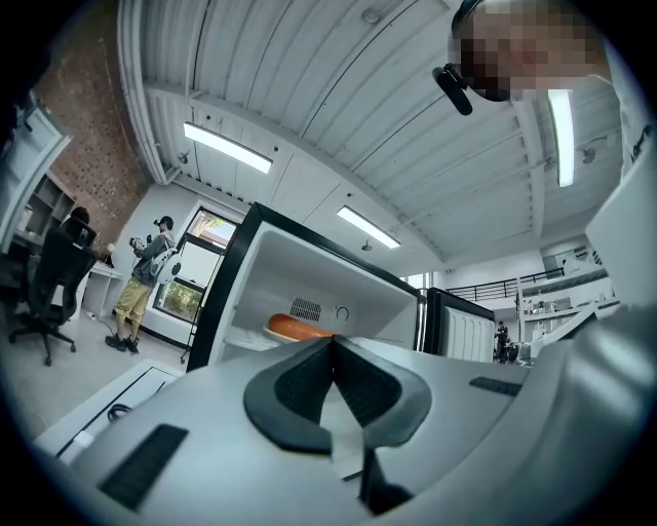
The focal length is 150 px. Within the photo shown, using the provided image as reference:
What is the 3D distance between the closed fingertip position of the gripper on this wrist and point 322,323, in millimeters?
313

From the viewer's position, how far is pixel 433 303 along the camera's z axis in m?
0.290

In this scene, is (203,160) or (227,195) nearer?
(203,160)

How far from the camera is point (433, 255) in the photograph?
2535 millimetres

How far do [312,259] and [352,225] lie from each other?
252.6cm

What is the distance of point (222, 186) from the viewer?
89.88 inches

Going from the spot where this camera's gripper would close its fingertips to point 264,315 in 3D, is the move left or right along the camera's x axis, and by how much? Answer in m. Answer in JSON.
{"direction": "left", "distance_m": 0.155}

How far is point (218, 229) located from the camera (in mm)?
2527

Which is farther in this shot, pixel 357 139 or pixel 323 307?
pixel 357 139

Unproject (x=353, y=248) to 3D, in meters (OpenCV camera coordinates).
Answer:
(0.540, -0.289, 3.431)

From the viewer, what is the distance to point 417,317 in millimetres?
309

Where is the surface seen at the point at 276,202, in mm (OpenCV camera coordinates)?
(-902, -994, 2484)

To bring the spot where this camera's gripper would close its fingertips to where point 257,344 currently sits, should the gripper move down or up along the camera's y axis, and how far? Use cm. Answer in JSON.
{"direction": "down", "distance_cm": 5.9}

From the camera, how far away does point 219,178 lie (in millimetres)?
2099

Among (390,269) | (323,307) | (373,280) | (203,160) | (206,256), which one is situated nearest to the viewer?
(373,280)

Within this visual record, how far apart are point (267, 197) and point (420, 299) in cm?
268.6

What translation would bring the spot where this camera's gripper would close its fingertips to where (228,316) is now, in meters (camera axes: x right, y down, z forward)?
(-0.111, 0.004, 0.027)

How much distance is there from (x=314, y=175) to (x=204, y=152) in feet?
5.583

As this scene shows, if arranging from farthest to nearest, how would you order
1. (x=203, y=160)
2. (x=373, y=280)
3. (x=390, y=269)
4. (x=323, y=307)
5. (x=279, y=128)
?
(x=390, y=269)
(x=203, y=160)
(x=279, y=128)
(x=323, y=307)
(x=373, y=280)

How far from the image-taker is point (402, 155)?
4.431 feet

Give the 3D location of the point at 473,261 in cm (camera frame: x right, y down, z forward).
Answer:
(292.0, 1.0, 247.4)

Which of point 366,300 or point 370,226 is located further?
point 370,226

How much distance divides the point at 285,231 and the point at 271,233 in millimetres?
19

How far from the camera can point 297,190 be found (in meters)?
2.149

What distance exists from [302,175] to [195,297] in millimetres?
2553

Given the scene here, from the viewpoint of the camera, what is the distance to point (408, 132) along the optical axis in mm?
1114

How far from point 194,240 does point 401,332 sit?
128.44 inches
